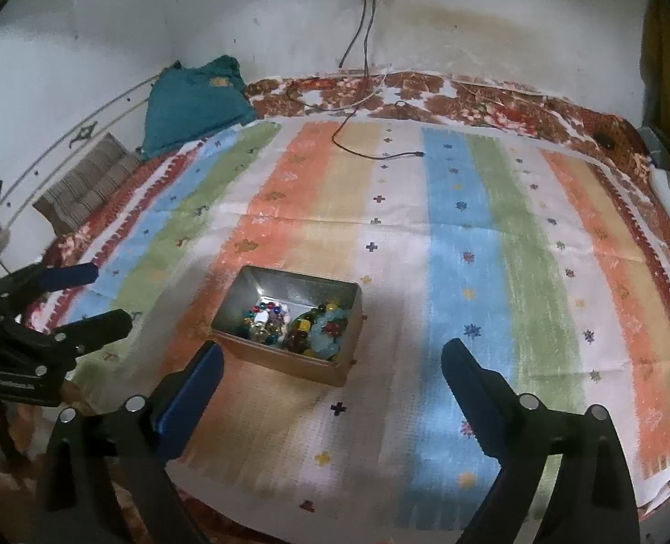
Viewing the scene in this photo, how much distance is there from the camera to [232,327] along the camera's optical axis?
1.003ft

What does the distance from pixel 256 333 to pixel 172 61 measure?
132.8 cm

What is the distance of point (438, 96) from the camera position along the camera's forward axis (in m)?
0.735

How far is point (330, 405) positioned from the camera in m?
0.267

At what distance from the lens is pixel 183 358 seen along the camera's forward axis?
0.306 m

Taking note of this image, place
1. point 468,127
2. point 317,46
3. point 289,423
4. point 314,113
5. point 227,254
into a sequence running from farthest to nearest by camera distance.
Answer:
point 317,46
point 314,113
point 468,127
point 227,254
point 289,423

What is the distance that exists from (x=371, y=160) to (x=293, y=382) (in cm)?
45.5

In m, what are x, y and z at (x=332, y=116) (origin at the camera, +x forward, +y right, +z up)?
(0.721, -0.007, 0.443)

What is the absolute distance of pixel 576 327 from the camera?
0.275 metres

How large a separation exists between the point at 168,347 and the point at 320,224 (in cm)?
29.1

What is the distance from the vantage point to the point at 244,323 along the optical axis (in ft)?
1.085

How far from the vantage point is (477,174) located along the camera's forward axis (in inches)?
19.54

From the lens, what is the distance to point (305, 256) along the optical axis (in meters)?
0.405

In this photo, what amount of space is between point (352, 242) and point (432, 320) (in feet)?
0.543

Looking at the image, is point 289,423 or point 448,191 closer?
point 289,423

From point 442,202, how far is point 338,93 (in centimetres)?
61.9

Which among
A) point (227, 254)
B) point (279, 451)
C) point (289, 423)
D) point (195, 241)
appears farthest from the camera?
point (195, 241)

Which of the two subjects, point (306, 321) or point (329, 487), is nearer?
point (329, 487)

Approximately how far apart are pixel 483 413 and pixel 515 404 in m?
0.012

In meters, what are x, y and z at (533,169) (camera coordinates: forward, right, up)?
(0.509, 0.463, 0.238)

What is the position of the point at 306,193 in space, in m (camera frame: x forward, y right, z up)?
(0.500, -0.052, 0.143)

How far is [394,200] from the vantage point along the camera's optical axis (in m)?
0.460
